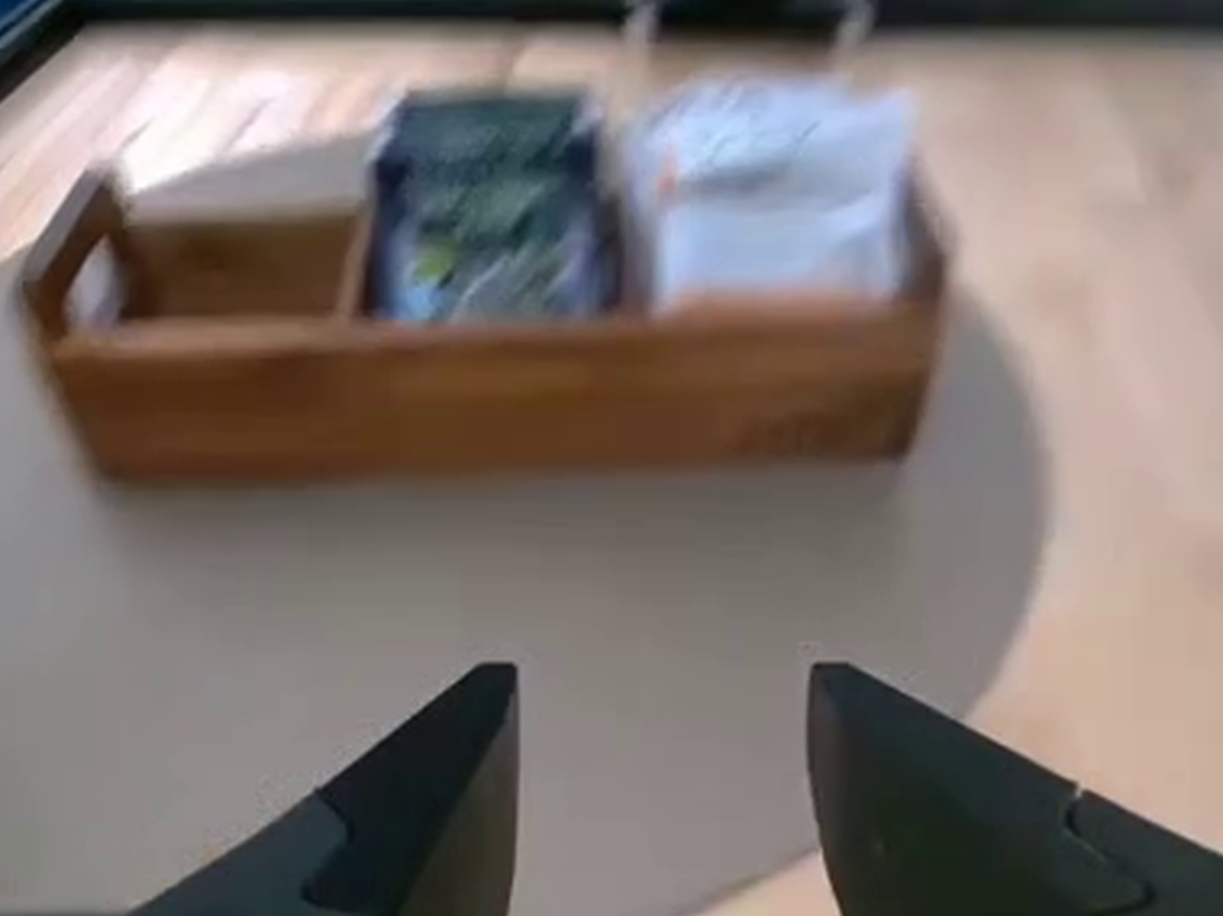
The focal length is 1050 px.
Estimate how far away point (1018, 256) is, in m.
0.379
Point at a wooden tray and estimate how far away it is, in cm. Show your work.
Location: (224, 375)
Opposite edges: (32, 323), (931, 369)
Size in pixels = sqrt((931 - 32)^2 + (369 - 323)^2) = 900 px
Real size ≈ 23.7 cm
Depth = focal length * real size / size in pixels = 1050 * 23.7 / 900 = 27.6 cm
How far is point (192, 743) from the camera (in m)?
0.241
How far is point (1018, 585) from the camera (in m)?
0.269
